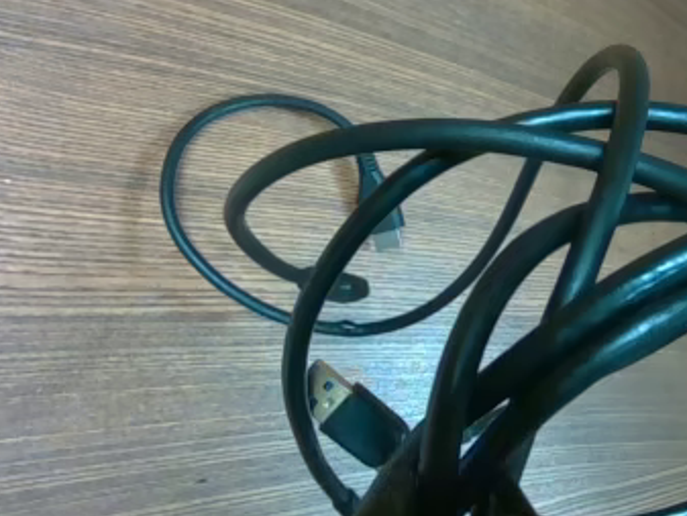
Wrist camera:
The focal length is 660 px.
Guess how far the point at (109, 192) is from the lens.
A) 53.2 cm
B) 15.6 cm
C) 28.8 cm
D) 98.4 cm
C
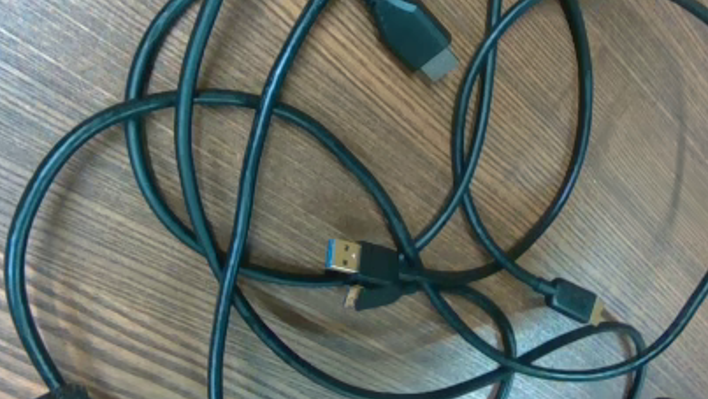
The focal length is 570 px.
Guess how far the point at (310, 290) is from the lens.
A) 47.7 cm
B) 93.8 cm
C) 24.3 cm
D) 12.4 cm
C
